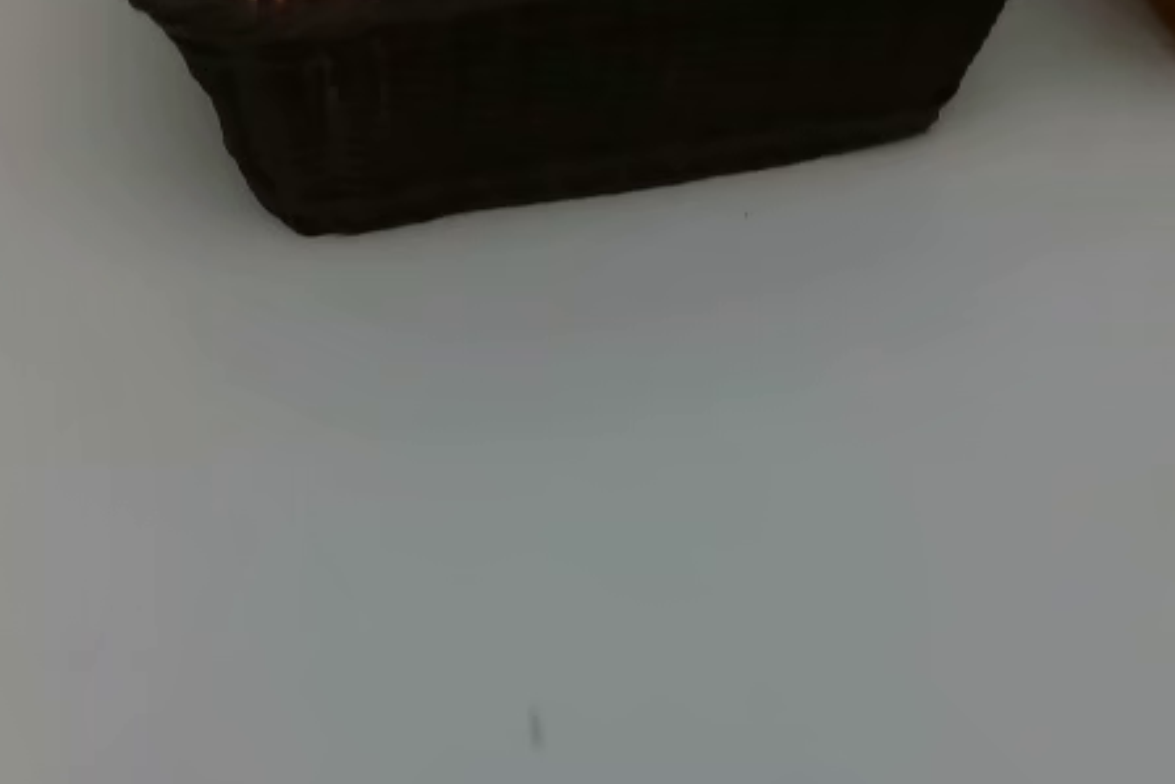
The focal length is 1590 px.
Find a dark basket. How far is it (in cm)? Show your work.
Location: (575, 79)
Opposite edges: (211, 98), (950, 98)
Size in the image = 950 − 211 = 739 px
Physical size ≈ 23.9 cm
Distance = focal length × physical size / size in the image = 1590 × 23.9 / 739 = 51.4 cm
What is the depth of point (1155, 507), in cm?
46.3
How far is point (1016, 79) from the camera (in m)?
0.572
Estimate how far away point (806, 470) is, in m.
0.466
